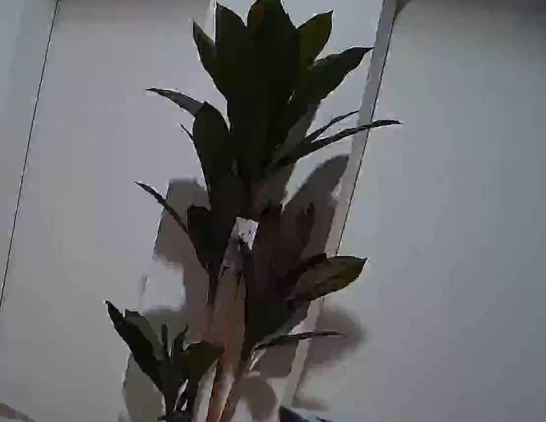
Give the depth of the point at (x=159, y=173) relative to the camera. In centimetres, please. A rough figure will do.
168

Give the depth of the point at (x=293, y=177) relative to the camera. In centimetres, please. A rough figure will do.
134

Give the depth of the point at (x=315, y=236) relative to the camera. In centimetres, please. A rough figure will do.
132

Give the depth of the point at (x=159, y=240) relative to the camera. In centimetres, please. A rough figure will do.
144

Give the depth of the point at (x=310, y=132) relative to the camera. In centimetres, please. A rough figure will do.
135

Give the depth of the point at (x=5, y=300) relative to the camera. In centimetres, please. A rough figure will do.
183

